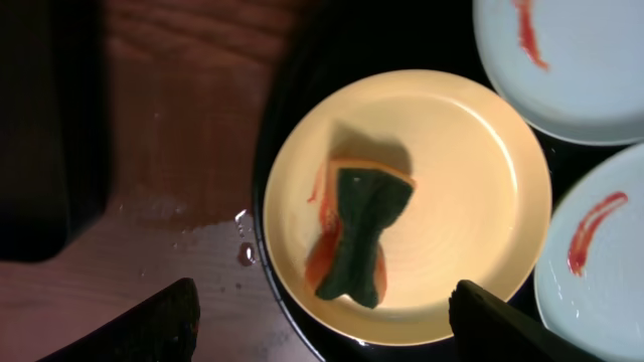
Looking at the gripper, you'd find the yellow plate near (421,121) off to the right in this shot.
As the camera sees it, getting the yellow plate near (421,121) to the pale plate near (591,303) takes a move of 13.5cm to the right, 13.0cm down and 2.7cm forward.
